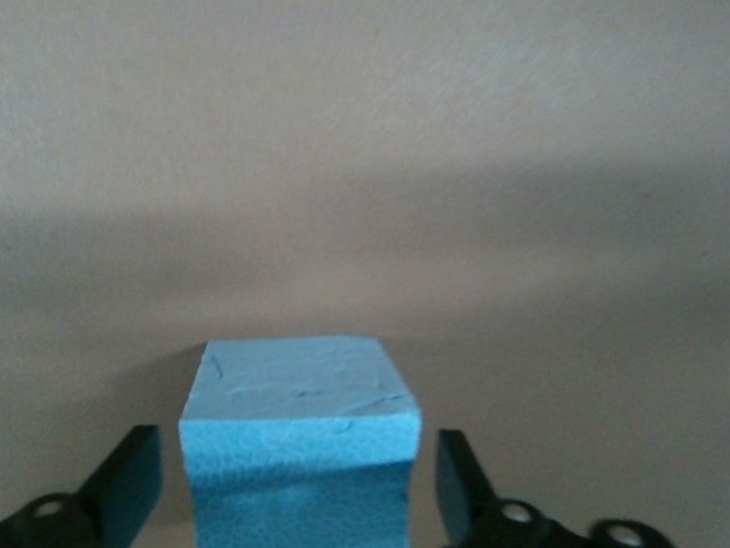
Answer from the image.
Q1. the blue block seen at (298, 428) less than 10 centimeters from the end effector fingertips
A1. yes

